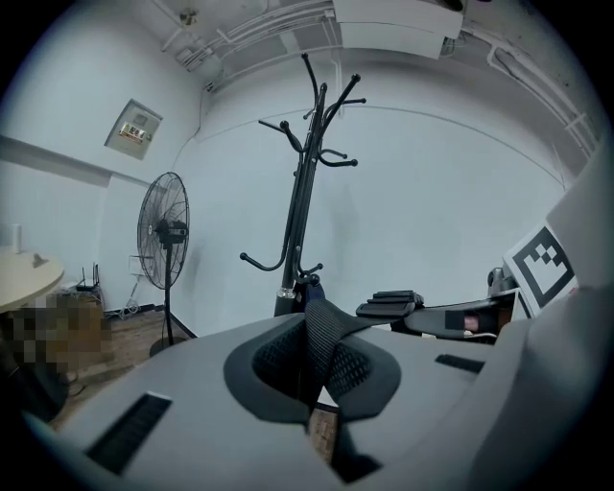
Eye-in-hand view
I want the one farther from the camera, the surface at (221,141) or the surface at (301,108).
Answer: the surface at (221,141)
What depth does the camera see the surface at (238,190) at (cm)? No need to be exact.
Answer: about 105 cm
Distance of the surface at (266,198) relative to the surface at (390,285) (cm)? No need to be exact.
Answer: about 93 cm
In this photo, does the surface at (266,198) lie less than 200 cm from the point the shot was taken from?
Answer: yes
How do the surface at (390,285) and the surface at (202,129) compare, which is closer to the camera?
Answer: the surface at (390,285)
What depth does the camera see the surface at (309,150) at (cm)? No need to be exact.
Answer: about 38 cm
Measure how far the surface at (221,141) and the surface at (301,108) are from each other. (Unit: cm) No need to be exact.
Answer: about 92 cm
